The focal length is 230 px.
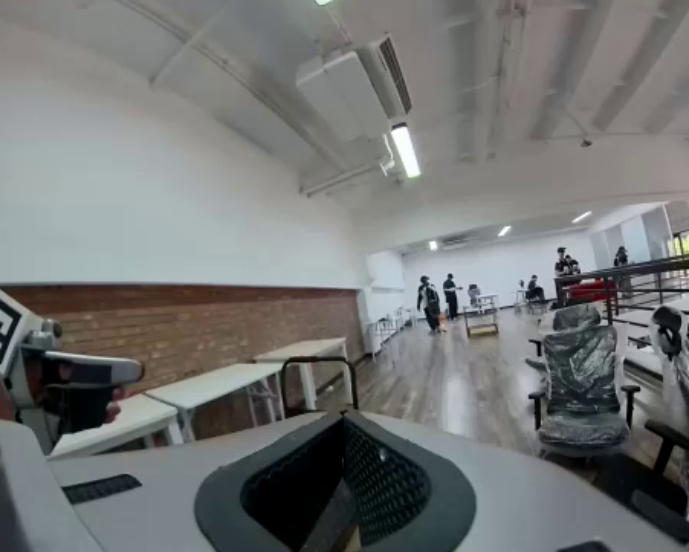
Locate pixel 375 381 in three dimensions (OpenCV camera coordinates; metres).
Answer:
(0.425, 1.438, 2.956)

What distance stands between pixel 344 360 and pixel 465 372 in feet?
7.418

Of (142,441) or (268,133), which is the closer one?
(142,441)

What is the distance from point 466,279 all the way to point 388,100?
466.9 centimetres

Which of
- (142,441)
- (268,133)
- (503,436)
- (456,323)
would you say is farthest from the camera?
(456,323)

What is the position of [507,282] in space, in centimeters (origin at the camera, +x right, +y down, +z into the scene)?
(397.4, 7.1, 499.7)

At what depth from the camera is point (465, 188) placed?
3854 mm

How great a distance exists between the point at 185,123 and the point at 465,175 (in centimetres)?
422.9

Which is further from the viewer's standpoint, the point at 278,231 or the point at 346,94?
the point at 278,231

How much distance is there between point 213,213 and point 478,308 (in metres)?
5.483

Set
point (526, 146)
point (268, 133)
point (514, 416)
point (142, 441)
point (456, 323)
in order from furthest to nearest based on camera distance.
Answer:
1. point (456, 323)
2. point (526, 146)
3. point (268, 133)
4. point (514, 416)
5. point (142, 441)

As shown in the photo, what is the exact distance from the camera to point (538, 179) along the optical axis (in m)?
3.279

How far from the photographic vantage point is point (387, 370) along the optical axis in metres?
3.328

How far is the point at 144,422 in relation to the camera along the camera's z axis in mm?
637

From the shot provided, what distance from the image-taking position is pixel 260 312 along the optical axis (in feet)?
7.189

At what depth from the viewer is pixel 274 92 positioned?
198.1cm

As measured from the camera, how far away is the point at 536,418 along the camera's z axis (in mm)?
977

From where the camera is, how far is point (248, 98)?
184.4 centimetres

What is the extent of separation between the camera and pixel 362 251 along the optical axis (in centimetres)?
464.6

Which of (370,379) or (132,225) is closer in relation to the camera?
(132,225)

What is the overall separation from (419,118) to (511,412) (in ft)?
11.309

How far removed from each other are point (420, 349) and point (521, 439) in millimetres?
3274

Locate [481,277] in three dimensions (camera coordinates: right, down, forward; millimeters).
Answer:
(3368, -18, 5238)
